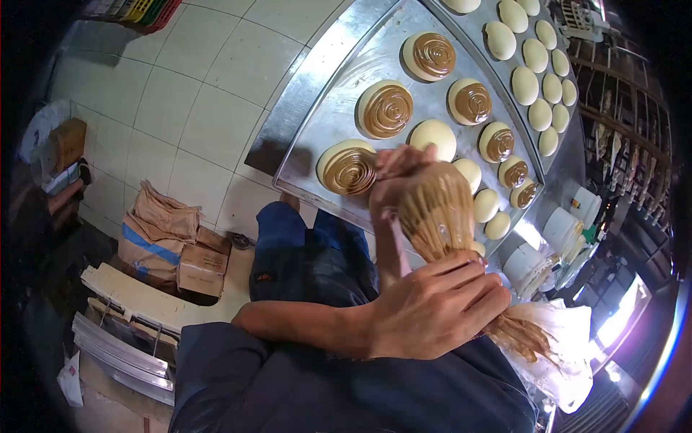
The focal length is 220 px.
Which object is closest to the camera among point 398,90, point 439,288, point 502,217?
point 439,288

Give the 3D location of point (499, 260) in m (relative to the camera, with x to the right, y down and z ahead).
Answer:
(0.619, 0.151, 0.747)

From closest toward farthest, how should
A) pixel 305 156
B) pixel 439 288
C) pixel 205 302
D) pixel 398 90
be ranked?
pixel 439 288
pixel 398 90
pixel 305 156
pixel 205 302

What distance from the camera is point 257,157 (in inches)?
13.55

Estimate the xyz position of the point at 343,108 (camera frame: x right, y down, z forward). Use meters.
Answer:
(-0.009, -0.189, 0.332)

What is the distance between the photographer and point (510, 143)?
1.221 feet

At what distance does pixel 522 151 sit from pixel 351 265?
572 millimetres

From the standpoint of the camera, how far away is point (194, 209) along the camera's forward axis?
98.3 cm

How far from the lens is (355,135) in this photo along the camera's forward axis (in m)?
0.361

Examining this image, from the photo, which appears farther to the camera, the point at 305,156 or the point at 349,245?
the point at 349,245

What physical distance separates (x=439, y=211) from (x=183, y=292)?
3.402 ft

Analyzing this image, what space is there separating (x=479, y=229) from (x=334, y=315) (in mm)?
577

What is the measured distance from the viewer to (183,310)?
642 mm

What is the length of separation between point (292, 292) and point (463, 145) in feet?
1.565

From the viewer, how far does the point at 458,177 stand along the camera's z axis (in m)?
0.194

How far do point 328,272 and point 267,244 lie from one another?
18.3 centimetres

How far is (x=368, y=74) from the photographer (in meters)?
0.305

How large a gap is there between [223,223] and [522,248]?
1575mm

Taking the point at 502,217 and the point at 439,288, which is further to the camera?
the point at 502,217

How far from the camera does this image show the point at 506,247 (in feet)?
2.395

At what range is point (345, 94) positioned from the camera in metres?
0.318

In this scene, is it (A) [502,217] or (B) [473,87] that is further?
(A) [502,217]

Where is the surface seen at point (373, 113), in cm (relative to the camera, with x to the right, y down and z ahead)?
(3.7, -16.4, 30.2)
